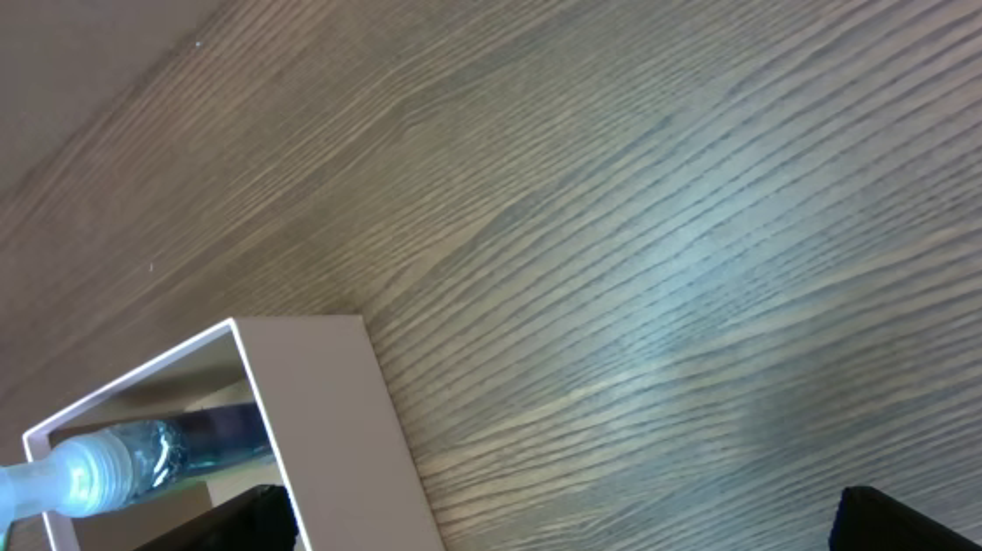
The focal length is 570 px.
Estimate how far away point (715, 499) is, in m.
0.311
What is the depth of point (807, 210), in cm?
29.7
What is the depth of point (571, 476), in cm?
33.7
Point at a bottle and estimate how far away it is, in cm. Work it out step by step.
Pixel: (114, 466)
Endpoints: (118, 426), (139, 501)
Span in pixels = sqrt((139 - 118)^2 + (501 - 426)^2) = 78 px
Real span ≈ 4.3 cm
Depth = focal length * real span / span in pixels = 570 * 4.3 / 78 = 31.4 cm
